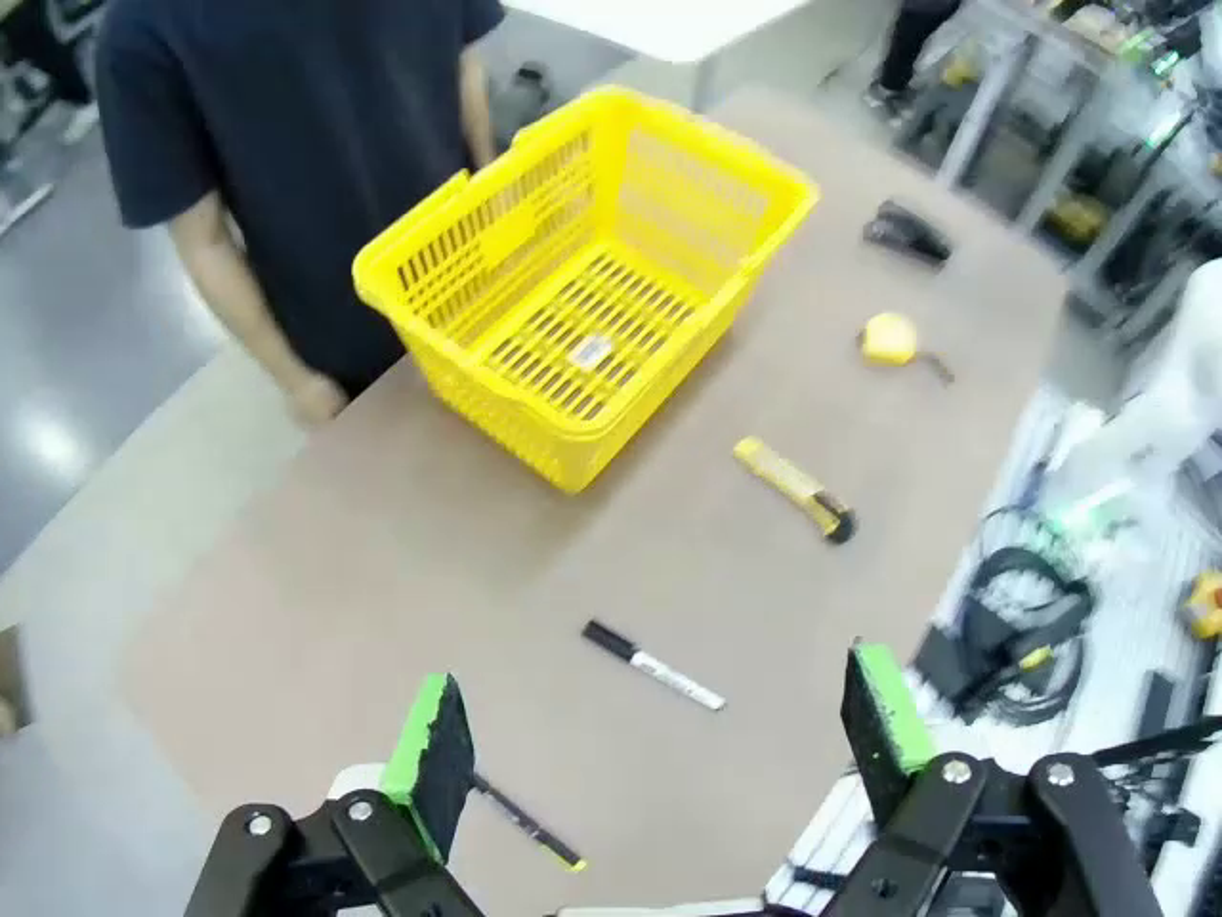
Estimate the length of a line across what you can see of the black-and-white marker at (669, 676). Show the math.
Physical size ~ 13.5 cm
Endpoints: (587, 627), (720, 706)
Apparent size = sqrt((720 - 587)**2 + (706 - 627)**2) = 155 px
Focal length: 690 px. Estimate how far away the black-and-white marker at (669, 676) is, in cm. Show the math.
Depth = focal length * physical size / apparent size = 690 * 13.5 / 155 = 60.1 cm
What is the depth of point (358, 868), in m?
0.09
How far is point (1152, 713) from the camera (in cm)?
69.6
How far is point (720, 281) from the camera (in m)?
0.72
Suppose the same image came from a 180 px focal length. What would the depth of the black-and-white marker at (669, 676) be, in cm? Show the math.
Depth = focal length * physical size / apparent size = 180 * 13.5 / 155 = 15.7 cm
